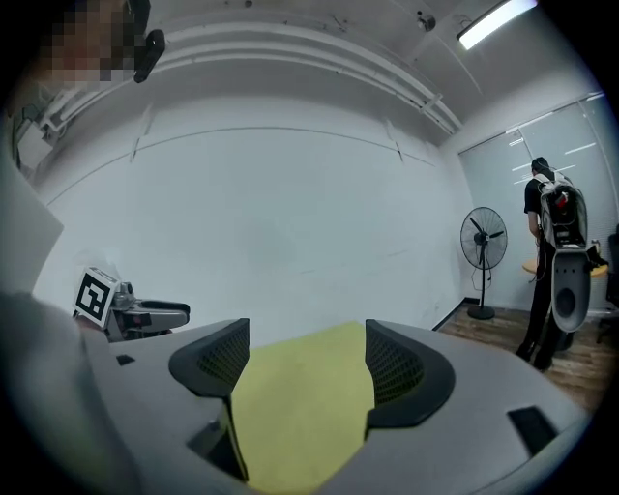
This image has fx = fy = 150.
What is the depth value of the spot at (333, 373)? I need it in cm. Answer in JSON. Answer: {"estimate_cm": 40.5}
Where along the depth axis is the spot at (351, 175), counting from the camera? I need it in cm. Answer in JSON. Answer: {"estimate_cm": 103.4}
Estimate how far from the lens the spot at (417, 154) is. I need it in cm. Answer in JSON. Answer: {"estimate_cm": 136.9}
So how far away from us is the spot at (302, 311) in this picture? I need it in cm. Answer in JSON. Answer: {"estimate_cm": 85.8}
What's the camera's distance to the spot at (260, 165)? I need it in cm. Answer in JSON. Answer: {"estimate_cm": 83.8}
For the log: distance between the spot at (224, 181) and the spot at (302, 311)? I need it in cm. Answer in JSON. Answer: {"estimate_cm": 92.8}
